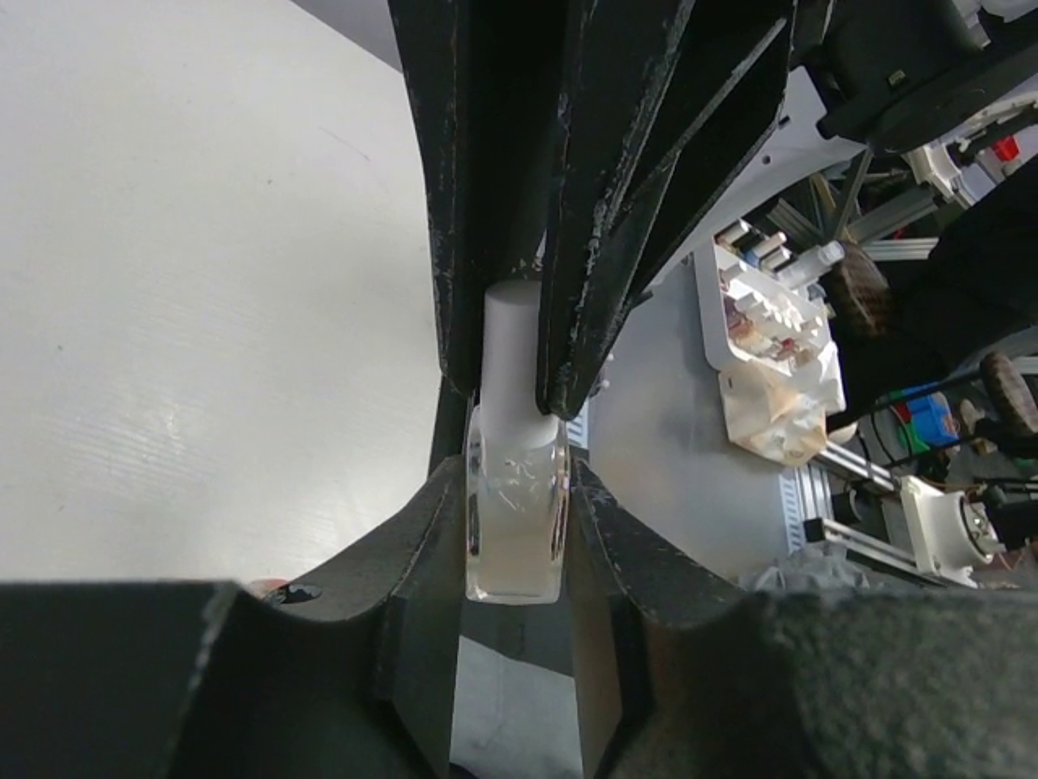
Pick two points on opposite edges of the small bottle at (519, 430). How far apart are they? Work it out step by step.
Real size ≈ 6.7 cm
Edges: (513, 604), (526, 280)
Size in pixels = √((526 − 513)² + (604 − 280)²) = 324 px
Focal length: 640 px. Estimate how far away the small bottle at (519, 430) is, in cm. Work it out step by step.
Depth = focal length × real size / size in pixels = 640 × 6.7 / 324 = 13.2 cm
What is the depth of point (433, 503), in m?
0.113
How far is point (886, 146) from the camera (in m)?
0.387
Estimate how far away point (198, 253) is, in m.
0.459
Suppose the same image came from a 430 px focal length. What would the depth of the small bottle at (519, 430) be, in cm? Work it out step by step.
Depth = focal length × real size / size in pixels = 430 × 6.7 / 324 = 8.9 cm
